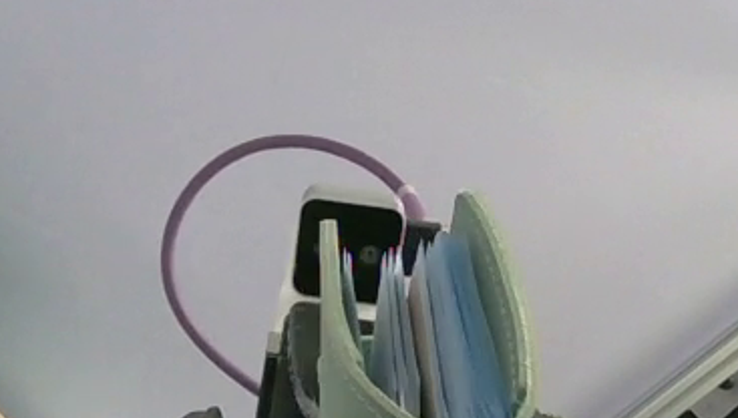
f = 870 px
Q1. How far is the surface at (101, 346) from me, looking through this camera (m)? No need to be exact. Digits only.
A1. 0.82

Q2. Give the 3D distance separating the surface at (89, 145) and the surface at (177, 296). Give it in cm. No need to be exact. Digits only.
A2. 16

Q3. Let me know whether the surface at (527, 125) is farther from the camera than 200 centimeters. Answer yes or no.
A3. no

